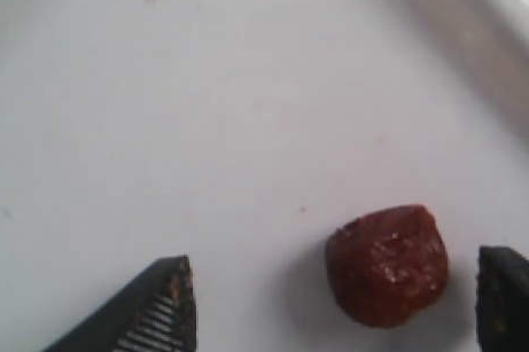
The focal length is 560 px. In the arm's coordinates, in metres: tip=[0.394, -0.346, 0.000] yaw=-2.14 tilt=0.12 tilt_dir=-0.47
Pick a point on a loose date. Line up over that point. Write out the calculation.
Loose date: at (387, 265)
Going straight down, the gripper lands at: (332, 293)
Gap right in the picture: about 0.011 m
Gap up in the picture: about 0.009 m
Picture right, in the arm's axes = (cos(yaw), sin(yaw)) = (cos(-2.14), sin(-2.14)) = (-0.539, -0.842)
Picture up, in the arm's axes = (-sin(yaw), cos(yaw)) = (0.842, -0.539)
Move = gap right * picture right + gap up * picture up = 0.011 * (-0.539, -0.842) + 0.009 * (0.842, -0.539) = (0.002, -0.014) m
New position = tip + move = (0.394, -0.346) + (0.002, -0.014) = (0.396, -0.360) m
Length of the move = sqrt(0.002^2 + (-0.014)^2) = 0.014 m
Lined up before the move (within 0.02 m)? 0.014 < 0.02, so yes
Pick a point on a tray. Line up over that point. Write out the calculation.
Tray: at (511, 8)
Going straight down, the gripper lands at: (332, 293)
Gap right in the picture: about 0.036 m
Gap up in the picture: about 0.059 m
Picture right, in the arm's axes = (cos(yaw), sin(yaw)) = (cos(-2.14), sin(-2.14)) = (-0.539, -0.842)
Picture up, in the arm's axes = (-sin(yaw), cos(yaw)) = (0.842, -0.539)
Move = gap right * picture right + gap up * picture up = 0.036 * (-0.539, -0.842) + 0.059 * (0.842, -0.539) = (0.030, -0.062) m
New position = tip + move = (0.394, -0.346) + (0.030, -0.062) = (0.424, -0.408) m
Length of the move = sqrt(0.030^2 + (-0.062)^2) = 0.069 m
Lined up before the move (within 0.02 m)? 0.069 >= 0.02, so no
